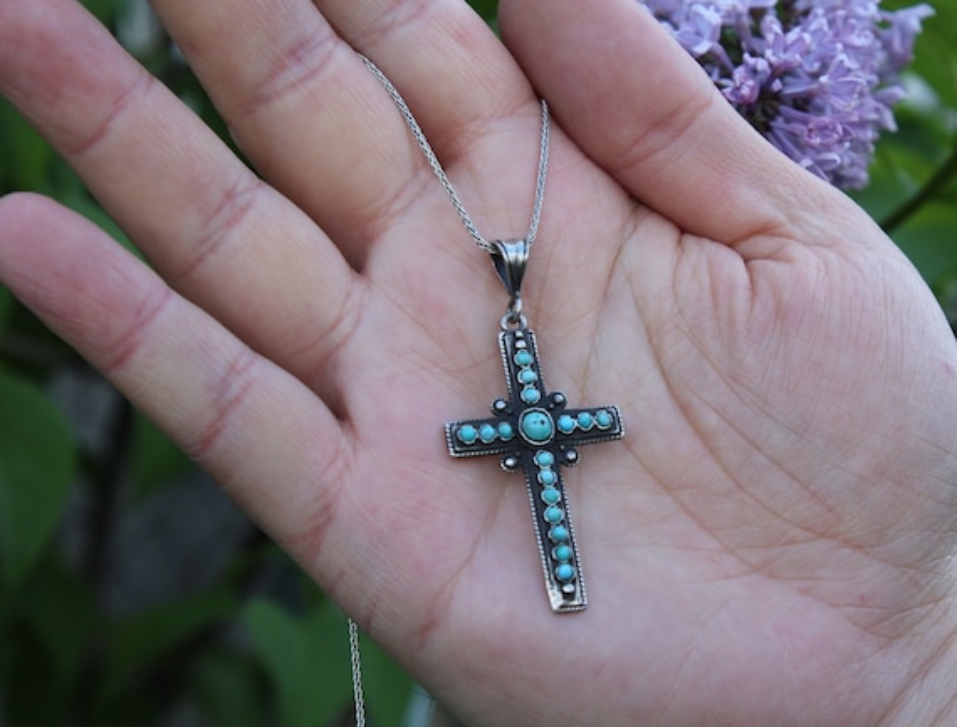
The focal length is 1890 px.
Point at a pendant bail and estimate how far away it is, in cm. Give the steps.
Location: (511, 271)
Endpoints: (509, 240), (516, 323)
Span in the image = sqrt((516 - 509)**2 + (323 - 240)**2) = 83 px
Real span ~ 1.2 cm
Distance = focal length * real span / span in the image = 1890 * 1.2 / 83 = 27.3 cm
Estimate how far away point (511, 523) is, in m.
0.269
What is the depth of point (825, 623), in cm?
26.9
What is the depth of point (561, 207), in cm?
28.5
